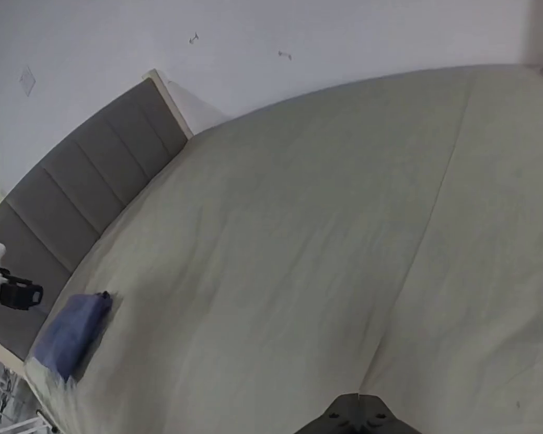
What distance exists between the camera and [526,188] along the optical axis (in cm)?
28.9

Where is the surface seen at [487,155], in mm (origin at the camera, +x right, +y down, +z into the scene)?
(323, -111, 372)

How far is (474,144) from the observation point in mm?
407

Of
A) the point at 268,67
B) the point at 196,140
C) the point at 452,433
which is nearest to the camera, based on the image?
the point at 452,433

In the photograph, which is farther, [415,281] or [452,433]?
[415,281]

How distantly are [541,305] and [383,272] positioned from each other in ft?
0.56

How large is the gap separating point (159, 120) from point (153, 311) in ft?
3.43

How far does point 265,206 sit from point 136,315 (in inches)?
11.63

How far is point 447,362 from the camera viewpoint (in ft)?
0.64

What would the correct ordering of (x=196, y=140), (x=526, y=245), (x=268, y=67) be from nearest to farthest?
(x=526, y=245) → (x=268, y=67) → (x=196, y=140)

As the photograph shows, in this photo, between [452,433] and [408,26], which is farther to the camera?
[408,26]

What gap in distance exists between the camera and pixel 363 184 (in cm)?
44.5

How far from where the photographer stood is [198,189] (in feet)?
2.50

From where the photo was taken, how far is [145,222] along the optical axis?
0.80 metres

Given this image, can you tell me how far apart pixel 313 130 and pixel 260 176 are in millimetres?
195

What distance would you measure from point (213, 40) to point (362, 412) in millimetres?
1315

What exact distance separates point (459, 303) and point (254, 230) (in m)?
0.33

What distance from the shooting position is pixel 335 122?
0.70 meters

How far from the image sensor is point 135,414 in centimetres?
31.5

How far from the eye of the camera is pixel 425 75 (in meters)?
0.78

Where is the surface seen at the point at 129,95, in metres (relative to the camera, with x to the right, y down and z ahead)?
(-0.619, -0.518, 1.143)

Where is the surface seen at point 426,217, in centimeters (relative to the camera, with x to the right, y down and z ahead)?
(19.0, -0.5, 33.3)
